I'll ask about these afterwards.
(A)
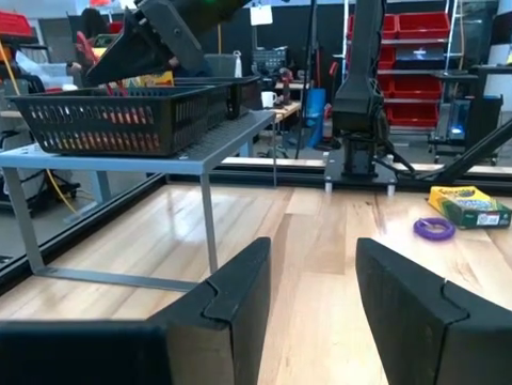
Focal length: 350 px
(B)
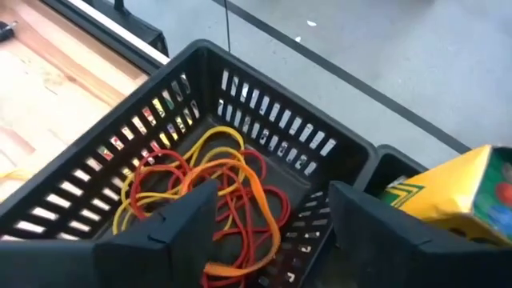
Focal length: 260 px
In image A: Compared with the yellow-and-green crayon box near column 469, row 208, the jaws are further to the left in the image.
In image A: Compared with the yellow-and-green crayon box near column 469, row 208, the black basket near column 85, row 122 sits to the left in the photo.
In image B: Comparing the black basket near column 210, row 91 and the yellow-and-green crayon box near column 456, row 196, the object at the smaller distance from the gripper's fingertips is the yellow-and-green crayon box.
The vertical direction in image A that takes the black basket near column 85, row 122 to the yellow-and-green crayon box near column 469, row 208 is down.
